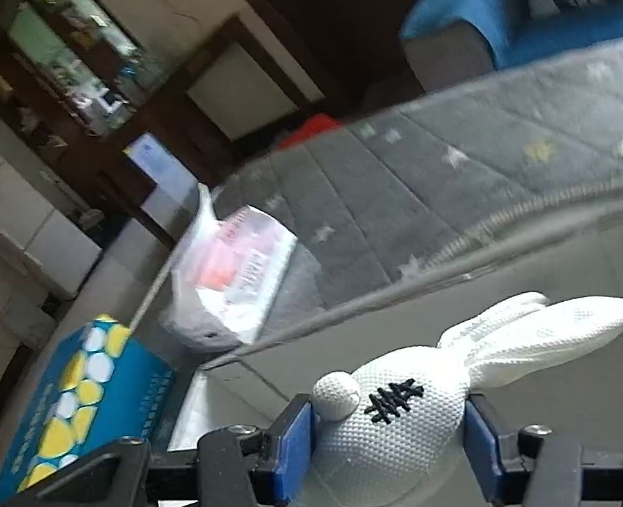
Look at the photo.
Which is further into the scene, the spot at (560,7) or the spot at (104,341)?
The spot at (560,7)

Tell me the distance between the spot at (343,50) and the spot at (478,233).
Approx. 2.291 metres

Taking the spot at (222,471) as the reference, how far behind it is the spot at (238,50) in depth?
Approx. 2.378 metres

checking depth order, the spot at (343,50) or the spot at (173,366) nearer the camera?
The spot at (173,366)

